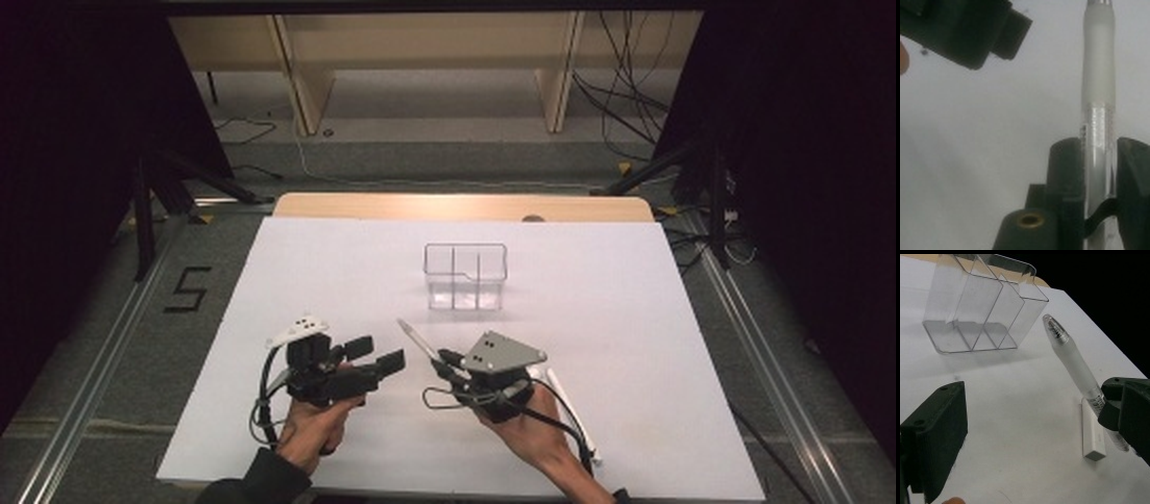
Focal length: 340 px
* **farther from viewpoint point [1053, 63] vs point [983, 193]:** point [1053, 63]
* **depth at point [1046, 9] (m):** 0.456
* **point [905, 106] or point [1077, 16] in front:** point [905, 106]
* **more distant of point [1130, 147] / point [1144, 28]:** point [1144, 28]
